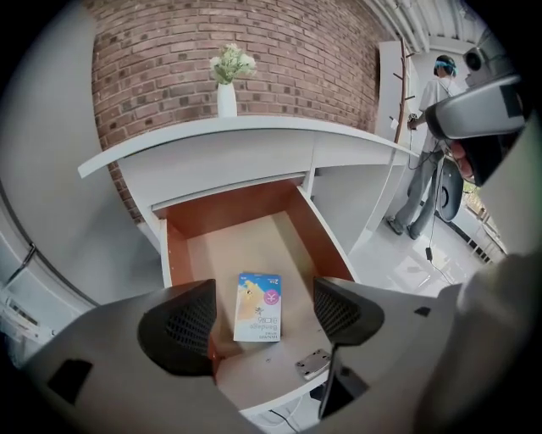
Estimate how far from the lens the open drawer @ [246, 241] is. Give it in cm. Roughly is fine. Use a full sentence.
The z-distance from the camera to the open drawer @ [246, 241] is 30 cm.
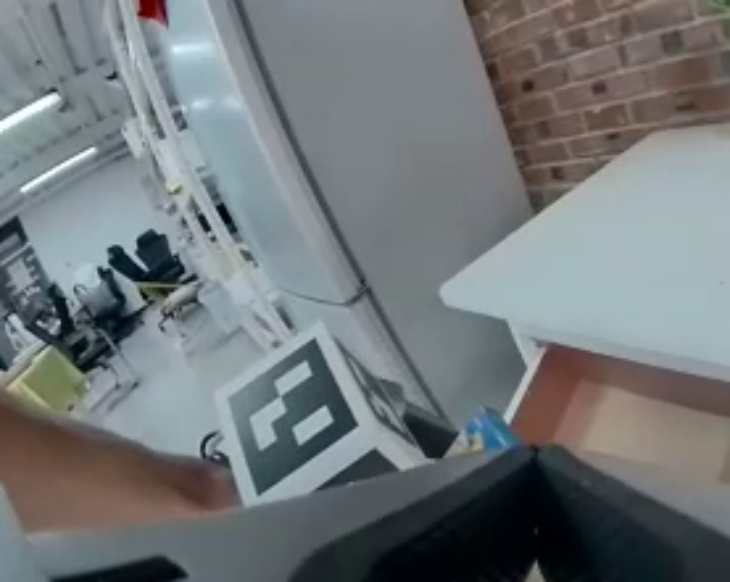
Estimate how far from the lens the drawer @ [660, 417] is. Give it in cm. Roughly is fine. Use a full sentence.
The z-distance from the camera to the drawer @ [660, 417] is 37 cm.
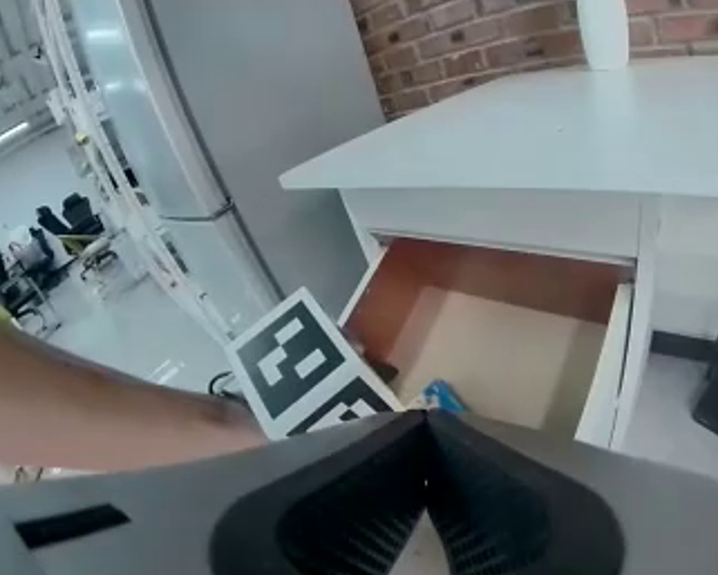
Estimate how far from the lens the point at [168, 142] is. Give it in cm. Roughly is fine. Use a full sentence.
The z-distance from the camera to the point at [168, 142] is 55 cm.
